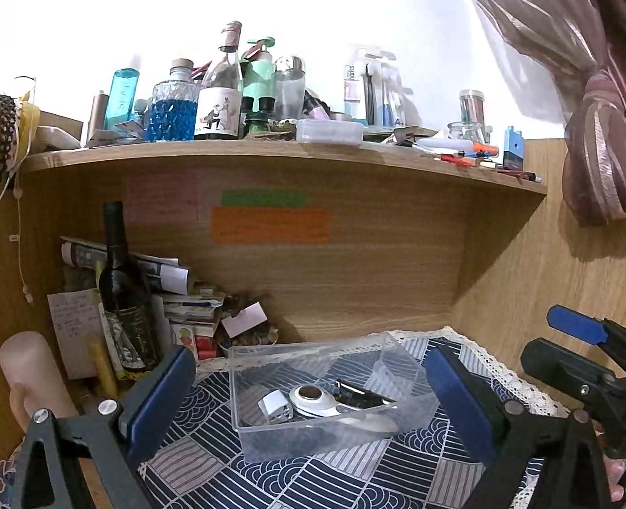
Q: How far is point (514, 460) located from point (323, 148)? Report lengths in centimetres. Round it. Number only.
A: 27
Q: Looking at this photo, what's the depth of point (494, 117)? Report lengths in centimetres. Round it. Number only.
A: 46
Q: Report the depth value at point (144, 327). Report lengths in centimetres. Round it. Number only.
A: 31
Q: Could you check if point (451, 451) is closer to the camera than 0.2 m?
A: Nope
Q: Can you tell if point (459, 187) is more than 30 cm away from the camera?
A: Yep
